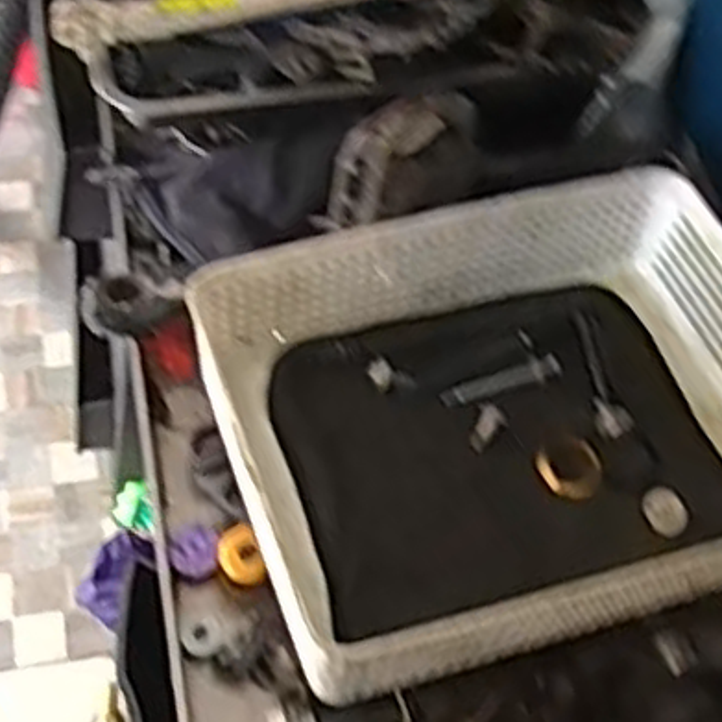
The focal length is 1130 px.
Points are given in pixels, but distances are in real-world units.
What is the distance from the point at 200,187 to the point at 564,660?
14.99 inches

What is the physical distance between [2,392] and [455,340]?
1.13 m

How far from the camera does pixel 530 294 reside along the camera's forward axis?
0.76m

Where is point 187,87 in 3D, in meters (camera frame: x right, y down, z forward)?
(-0.119, -0.187, 0.763)

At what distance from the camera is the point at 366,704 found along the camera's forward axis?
1.943 feet

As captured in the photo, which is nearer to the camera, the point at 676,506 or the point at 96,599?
the point at 676,506

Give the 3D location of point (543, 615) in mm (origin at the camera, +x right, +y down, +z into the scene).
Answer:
(87, 122, 554)

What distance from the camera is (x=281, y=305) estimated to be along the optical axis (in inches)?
27.32

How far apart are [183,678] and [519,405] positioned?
25.3cm

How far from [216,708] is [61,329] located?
118.8 cm

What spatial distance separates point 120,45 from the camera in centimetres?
74.3

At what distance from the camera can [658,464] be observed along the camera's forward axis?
0.68m

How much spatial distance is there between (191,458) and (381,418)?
0.12 meters

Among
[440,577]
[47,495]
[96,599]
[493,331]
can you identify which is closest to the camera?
[440,577]

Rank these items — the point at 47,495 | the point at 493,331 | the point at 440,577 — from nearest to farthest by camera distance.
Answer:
the point at 440,577 → the point at 493,331 → the point at 47,495

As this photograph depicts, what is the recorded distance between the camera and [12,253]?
1.80 meters

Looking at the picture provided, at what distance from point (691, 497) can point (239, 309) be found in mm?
287

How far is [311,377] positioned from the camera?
690 millimetres

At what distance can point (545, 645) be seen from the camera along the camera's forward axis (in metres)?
0.60

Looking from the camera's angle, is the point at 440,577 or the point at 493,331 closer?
the point at 440,577

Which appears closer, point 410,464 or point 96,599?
point 410,464

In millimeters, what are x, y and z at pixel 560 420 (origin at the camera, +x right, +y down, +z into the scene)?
(119, 35, 690)

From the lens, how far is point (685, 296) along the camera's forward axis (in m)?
0.73
